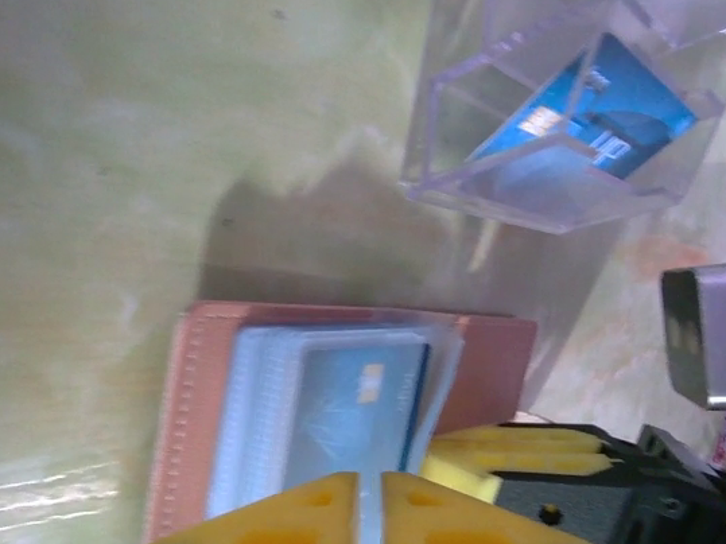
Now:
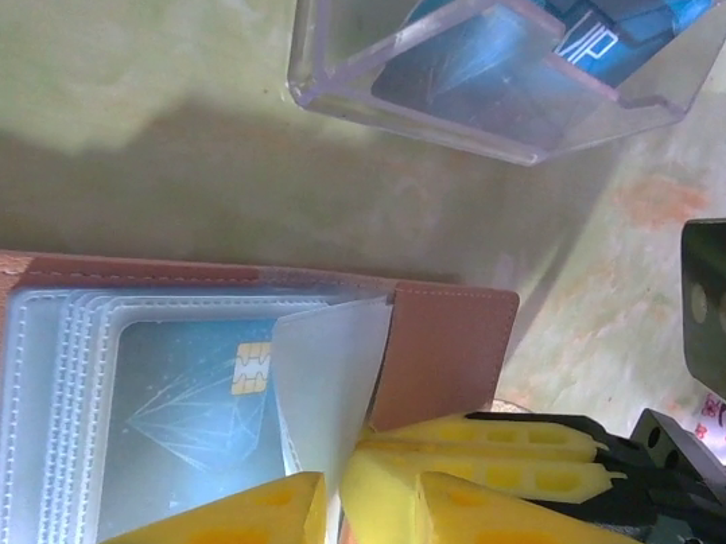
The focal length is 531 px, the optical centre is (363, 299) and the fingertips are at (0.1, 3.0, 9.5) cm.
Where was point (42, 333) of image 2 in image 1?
[253, 358]
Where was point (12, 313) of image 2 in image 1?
[237, 344]
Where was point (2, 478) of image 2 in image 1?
[221, 463]
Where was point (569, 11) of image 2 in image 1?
[592, 126]
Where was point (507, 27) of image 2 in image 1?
[559, 154]
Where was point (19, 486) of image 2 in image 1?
[234, 470]
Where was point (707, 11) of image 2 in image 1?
[693, 125]
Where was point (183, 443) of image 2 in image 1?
[329, 440]
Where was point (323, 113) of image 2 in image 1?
[423, 202]
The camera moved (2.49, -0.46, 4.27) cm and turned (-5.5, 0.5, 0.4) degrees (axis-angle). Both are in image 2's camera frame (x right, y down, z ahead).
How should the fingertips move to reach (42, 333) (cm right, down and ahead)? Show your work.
Same point in image 1: (253, 358)
Lens distortion: small
Without the rotation = (253, 358) rotated by (5.5, -0.5, -0.4) degrees = (249, 308)
Disparity in x = 249 - 42 = 207 px
Pixels from centre = 249 - 363 = -114 px
Depth = (focal length * move right - pixels from centre * move ahead) / disparity = (531 * 2.49 - (-114) * 4.27) / 207 = (1322.19 - (-486.78)) / 207 = 1808.97 / 207 = 8.7 cm
Right of the camera = (x - centre x) * depth / focal length = (42 - 363) * 8.7 / 531 = -5.3 cm
Down from the camera = (y - centre y) * depth / focal length = (333 - 299) * 8.7 / 531 = 0.6 cm
From the fingertips = (right, down, depth) - fingertips = (-5.3, 0.6, 8.7) - (0.1, 3.0, 9.5) = (-5.4, -2.4, -0.8) cm
Between the fingers? no
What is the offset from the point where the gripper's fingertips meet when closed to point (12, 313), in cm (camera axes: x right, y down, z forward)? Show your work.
Same point in image 1: (237, 344)
Lens distortion: small
Without the rotation = (237, 344) rotated by (5.5, -0.5, -0.4) degrees = (233, 294)
Disparity in x = 233 - 12 = 221 px
Pixels from centre = 233 - 363 = -130 px
Depth = (focal length * move right - pixels from centre * move ahead) / disparity = (531 * 2.49 - (-130) * 4.27) / 221 = (1322.19 - (-555.1)) / 221 = 1877.29 / 221 = 8.5 cm
Right of the camera = (x - centre x) * depth / focal length = (12 - 363) * 8.5 / 531 = -5.6 cm
Down from the camera = (y - centre y) * depth / focal length = (313 - 299) * 8.5 / 531 = 0.2 cm
From the fingertips = (right, down, depth) - fingertips = (-5.6, 0.2, 8.5) - (0.1, 3.0, 9.5) = (-5.7, -2.8, -1.0) cm
Between the fingers? no
